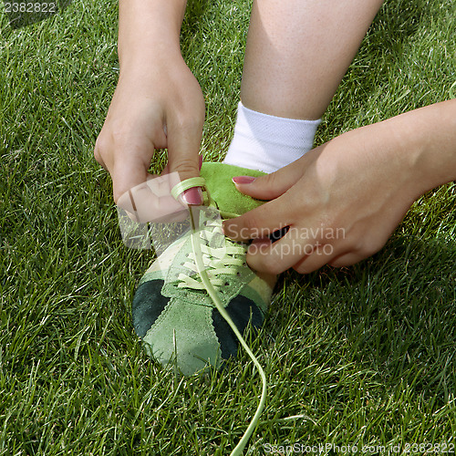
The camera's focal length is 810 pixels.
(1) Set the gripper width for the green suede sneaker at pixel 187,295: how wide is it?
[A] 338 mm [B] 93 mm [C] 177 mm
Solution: [B]
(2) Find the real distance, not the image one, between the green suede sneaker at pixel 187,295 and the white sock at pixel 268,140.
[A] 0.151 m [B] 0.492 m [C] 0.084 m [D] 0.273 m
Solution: [A]
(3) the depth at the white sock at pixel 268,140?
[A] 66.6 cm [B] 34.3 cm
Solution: [A]
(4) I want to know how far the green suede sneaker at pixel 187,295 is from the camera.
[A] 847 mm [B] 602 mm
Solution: [B]
